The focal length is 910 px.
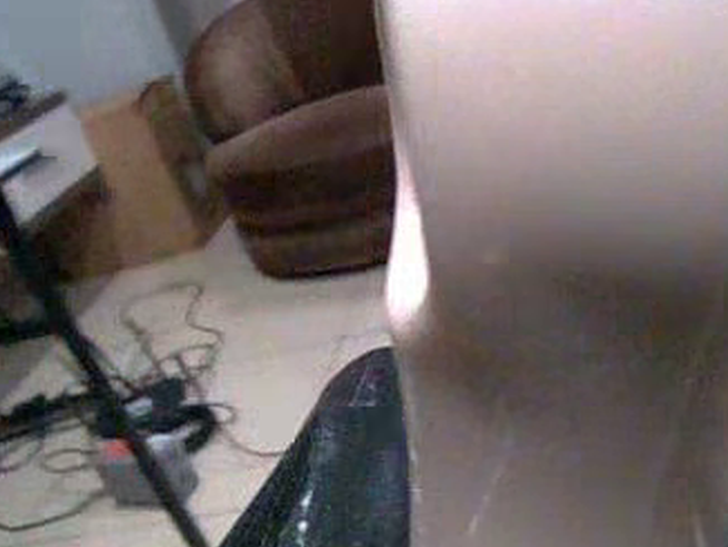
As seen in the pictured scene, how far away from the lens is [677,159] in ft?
0.16

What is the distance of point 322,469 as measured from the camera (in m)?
0.07

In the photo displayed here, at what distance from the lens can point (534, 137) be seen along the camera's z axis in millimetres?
50

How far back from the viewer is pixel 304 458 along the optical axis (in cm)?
7.2

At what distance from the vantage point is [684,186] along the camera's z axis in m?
0.05

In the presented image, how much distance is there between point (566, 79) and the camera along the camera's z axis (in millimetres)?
49

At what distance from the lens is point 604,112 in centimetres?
4.9
